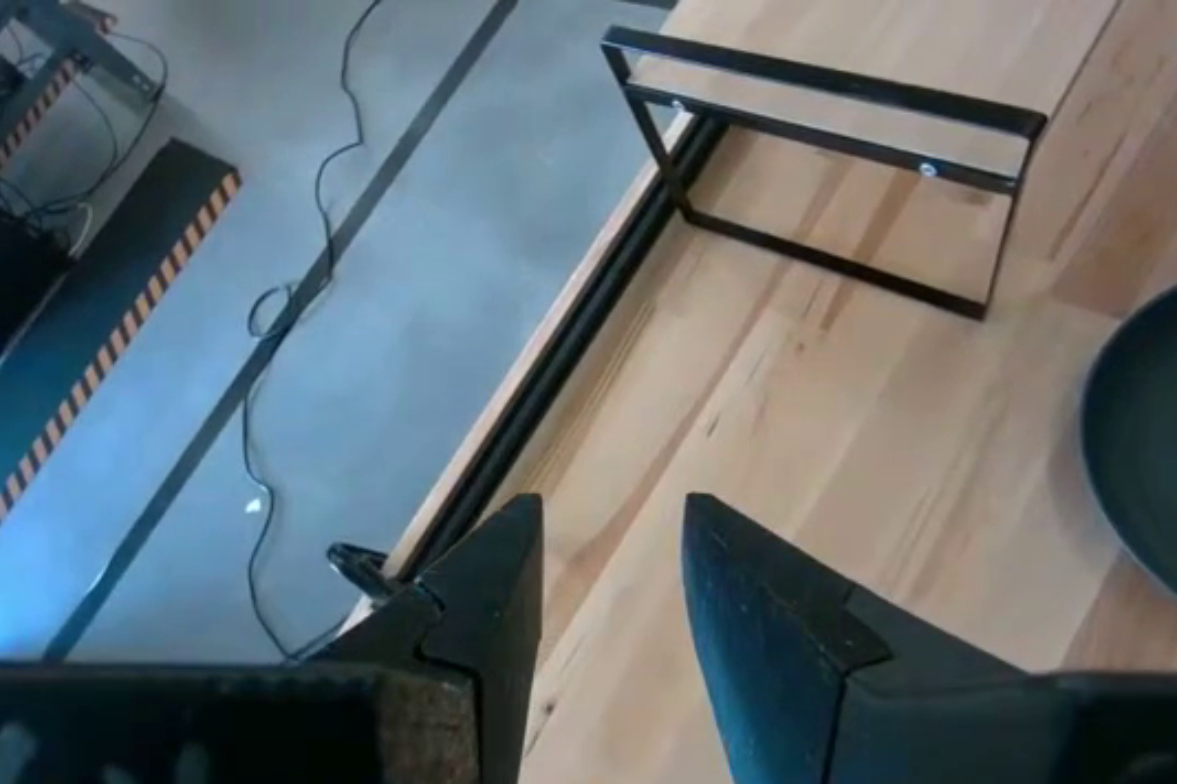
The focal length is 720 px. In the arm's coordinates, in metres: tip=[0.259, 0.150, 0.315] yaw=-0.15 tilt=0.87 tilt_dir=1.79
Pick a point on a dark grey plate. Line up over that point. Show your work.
Dark grey plate: pixel (1173, 384)
Going straight down, the gripper lands at: (820, 678)
Offset right in the image ≈ 0.193 m
Offset up in the image ≈ 0.131 m
Image right, in the arm's axes = (cos(yaw), sin(yaw)) = (cos(-0.15), sin(-0.15)) = (0.989, -0.149)
Image up, in the arm's axes = (-sin(yaw), cos(yaw)) = (0.149, 0.989)
Move = offset right × image right + offset up × image up = 0.193 × (0.989, -0.149) + 0.131 × (0.149, 0.989) = (0.210, 0.101) m
New position = tip + move = (0.259, 0.150) + (0.210, 0.101) = (0.469, 0.251) m
Length of the move = √(0.210² + 0.101²) = 0.233 m
Lined up already (within 0.02 m)? 0.233 ≥ 0.02, so no
